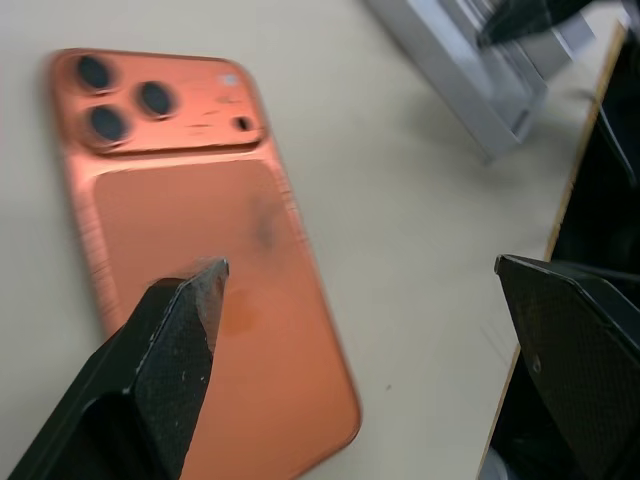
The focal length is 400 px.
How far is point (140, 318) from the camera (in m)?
0.066
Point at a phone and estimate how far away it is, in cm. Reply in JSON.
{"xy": [178, 182], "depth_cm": 13.3}
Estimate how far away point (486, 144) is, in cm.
23.6
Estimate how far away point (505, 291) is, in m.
0.097
